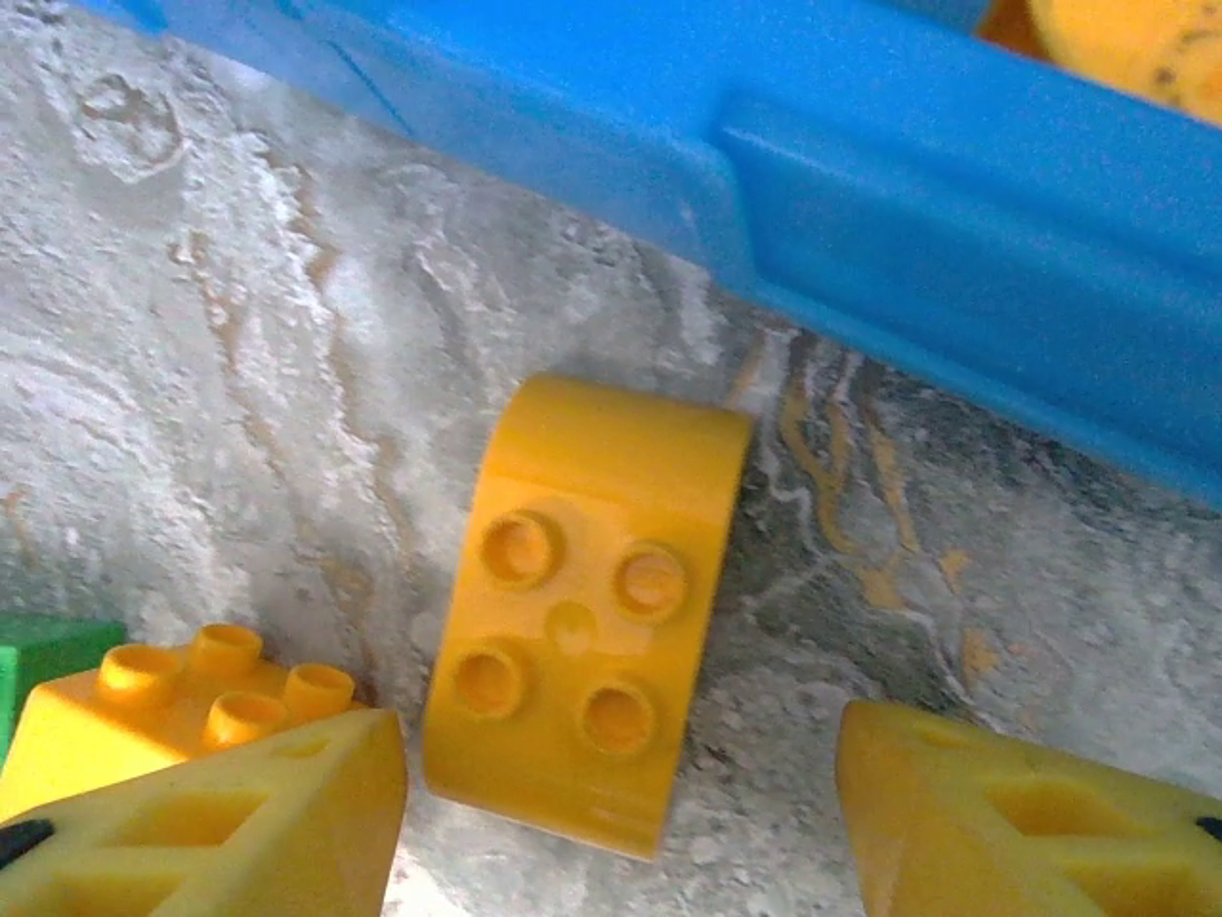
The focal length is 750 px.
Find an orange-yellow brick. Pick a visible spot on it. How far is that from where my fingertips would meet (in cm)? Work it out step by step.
Where the fingertips would meet: at (622, 741), depth ≈ 9.3 cm
Orange-yellow brick: at (608, 486), depth ≈ 8.9 cm
Ahead = object depth - fingertip depth = 8.9 - 9.3 = -0.4 cm
Right of the fingertips ≈ -0.2 cm
Down from the fingertips ≈ -3.2 cm
Distance = sqrt(ahead^2 + right^2 + down^2) = sqrt((-0.4)^2 + (-0.2)^2 + (-3.2)^2) = 3.2 cm
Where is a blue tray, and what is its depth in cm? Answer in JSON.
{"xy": [999, 224], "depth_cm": 5.3}
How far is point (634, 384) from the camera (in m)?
0.110
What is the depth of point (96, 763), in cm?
8.6
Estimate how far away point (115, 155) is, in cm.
12.6
